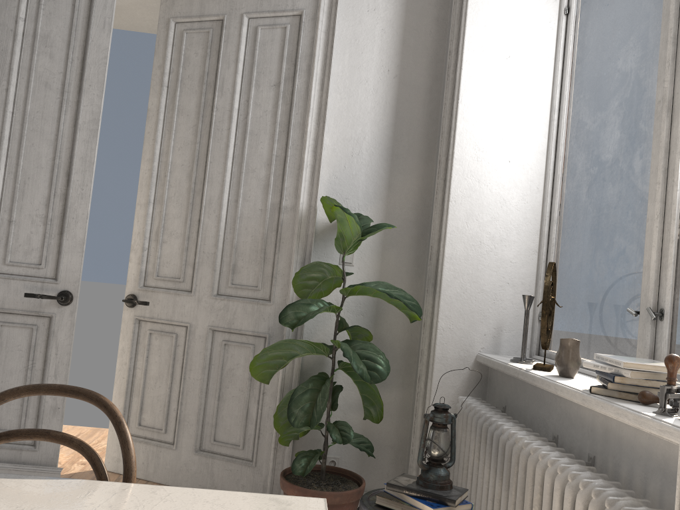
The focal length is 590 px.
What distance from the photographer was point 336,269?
2.80 m

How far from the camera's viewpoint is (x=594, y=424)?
1807mm

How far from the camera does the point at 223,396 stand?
3.21m

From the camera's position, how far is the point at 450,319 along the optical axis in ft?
9.15

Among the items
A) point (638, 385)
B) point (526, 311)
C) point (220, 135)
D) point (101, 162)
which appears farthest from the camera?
point (101, 162)

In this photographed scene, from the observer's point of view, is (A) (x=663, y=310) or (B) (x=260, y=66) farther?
(B) (x=260, y=66)

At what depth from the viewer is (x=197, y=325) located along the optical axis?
3.27 m

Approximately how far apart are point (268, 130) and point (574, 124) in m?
1.57

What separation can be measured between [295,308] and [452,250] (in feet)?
2.63

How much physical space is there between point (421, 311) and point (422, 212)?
2.17 ft

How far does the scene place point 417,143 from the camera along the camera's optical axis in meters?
3.19

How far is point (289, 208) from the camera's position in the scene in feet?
10.3

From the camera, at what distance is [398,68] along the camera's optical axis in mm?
3201

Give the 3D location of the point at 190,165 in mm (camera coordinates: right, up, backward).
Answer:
(-865, 549, -3400)

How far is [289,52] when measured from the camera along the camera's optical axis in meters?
3.25

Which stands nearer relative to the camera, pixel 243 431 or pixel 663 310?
pixel 663 310

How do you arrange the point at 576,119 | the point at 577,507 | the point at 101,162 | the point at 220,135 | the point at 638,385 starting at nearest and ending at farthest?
the point at 577,507, the point at 638,385, the point at 576,119, the point at 220,135, the point at 101,162

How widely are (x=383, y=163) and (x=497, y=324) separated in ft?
3.41

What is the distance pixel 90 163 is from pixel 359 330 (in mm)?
1647

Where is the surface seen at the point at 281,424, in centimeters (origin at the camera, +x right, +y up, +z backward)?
(-29, -82, -293)

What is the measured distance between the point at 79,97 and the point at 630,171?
2674 mm

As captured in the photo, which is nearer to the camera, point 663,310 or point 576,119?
point 663,310

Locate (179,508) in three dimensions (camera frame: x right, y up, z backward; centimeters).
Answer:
(-27, -41, -98)
